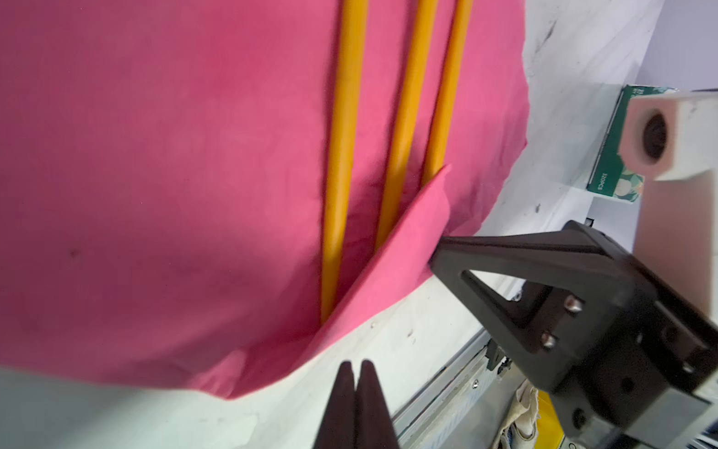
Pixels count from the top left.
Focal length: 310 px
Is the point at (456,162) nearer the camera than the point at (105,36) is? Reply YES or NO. NO
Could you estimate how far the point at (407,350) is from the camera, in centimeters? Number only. 20
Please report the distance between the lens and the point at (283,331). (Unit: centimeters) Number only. 11
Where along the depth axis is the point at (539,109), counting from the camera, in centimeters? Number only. 22
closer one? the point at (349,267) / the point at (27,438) point at (27,438)
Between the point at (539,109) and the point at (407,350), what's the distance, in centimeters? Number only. 18
